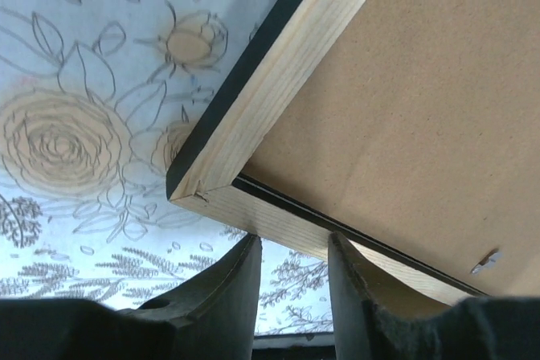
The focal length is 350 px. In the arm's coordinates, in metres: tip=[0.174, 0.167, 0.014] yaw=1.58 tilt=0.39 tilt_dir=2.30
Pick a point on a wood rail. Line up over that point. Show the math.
Wood rail: pixel (272, 104)
Going straight down, the gripper lands at: (292, 237)
Error right in the image ≈ -0.007 m
Error up in the image ≈ 0.063 m
Image right, in the arm's axes = (cos(yaw), sin(yaw)) = (cos(1.58), sin(1.58)) = (-0.009, 1.000)
Image up, in the arm's axes = (-sin(yaw), cos(yaw)) = (-1.000, -0.009)
Move = error right · image right + error up · image up = -0.007 · (-0.009, 1.000) + 0.063 · (-1.000, -0.009) = (-0.063, -0.008) m
New position = tip + move = (0.174, 0.167) + (-0.063, -0.008) = (0.111, 0.159) m
Distance to move = √((-0.063)² + (-0.008)²) = 0.064 m
Lined up to begin with (within 0.02 m)? 0.064 ≥ 0.02, so no
